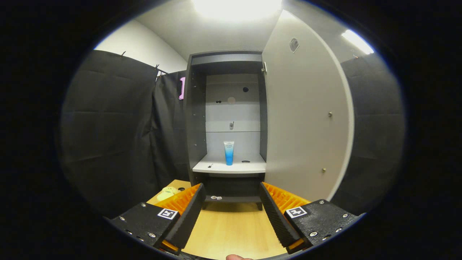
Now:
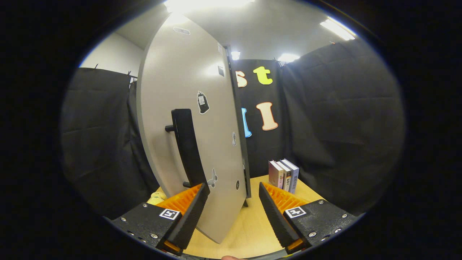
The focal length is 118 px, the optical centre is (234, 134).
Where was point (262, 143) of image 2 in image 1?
hidden
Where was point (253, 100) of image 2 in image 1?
hidden
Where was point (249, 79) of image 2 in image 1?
hidden
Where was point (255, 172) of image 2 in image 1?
hidden
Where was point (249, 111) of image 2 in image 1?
hidden
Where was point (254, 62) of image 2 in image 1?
hidden
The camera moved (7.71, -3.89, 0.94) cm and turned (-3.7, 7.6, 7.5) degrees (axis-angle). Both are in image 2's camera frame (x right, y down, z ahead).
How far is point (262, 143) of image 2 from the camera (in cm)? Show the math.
Same point in image 1: hidden, so can't triangulate
Depth ~ 118.9 cm
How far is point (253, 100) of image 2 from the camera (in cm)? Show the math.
Same point in image 1: hidden, so can't triangulate
Depth ~ 116.4 cm
